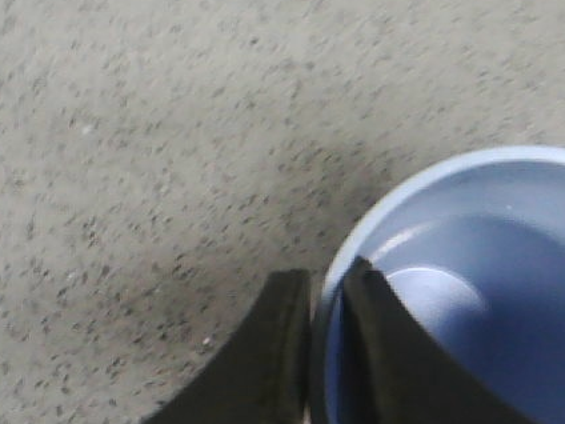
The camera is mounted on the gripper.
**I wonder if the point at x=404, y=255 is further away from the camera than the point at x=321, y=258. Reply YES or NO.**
NO

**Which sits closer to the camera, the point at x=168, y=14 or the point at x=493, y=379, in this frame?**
The point at x=493, y=379 is closest.

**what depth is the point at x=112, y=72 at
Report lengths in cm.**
It's about 25.2 cm away.

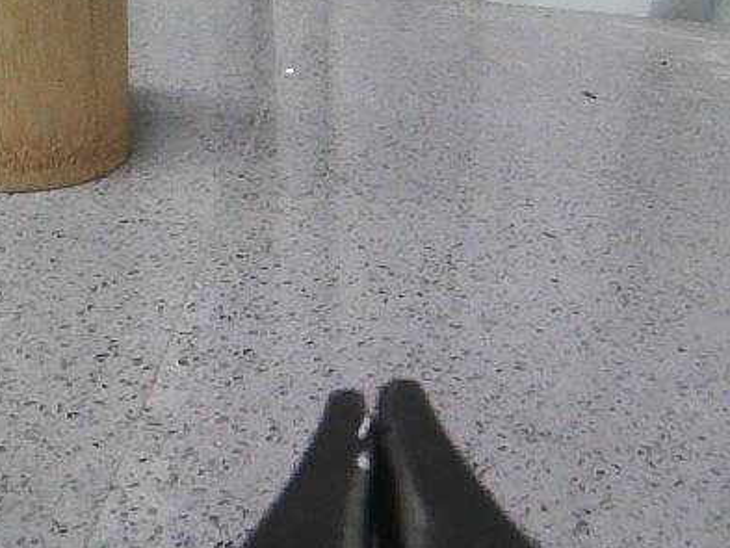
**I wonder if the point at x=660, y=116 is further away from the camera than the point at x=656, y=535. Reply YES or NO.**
YES

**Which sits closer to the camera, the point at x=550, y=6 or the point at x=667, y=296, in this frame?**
The point at x=667, y=296 is closest.

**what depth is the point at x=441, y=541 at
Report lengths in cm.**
It's about 7.9 cm away.

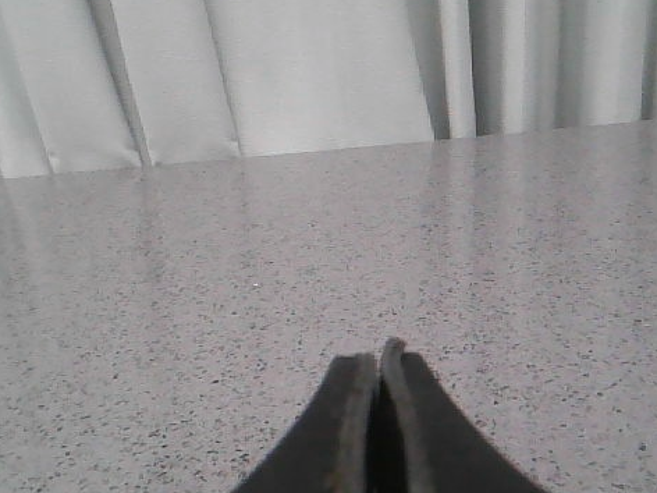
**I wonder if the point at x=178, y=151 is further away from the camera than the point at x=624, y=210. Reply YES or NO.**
YES

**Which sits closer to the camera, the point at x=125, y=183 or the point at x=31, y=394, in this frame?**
The point at x=31, y=394 is closest.

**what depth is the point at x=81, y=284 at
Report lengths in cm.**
It's about 42.2 cm away.

